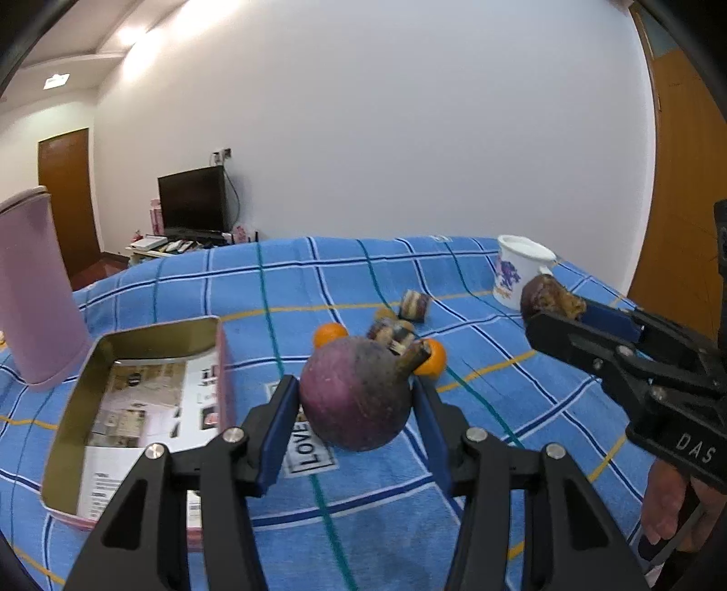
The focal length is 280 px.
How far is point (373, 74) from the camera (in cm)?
98.0
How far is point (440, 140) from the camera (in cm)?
105.0
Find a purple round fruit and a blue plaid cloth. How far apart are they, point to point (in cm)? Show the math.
Purple round fruit: at (354, 386), depth ≈ 9.7 cm
Blue plaid cloth: at (369, 522), depth ≈ 13.3 cm
Gap across the image ≈ 10.1 cm
Depth gap = 13.3 − 9.7 = 3.6 cm
Straight-line distance = √(gap across the image² + depth gap²) = √(10.1² + 3.6²) = 10.7 cm
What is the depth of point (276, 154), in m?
1.349
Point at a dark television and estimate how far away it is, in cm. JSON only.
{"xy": [193, 200], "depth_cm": 153.6}
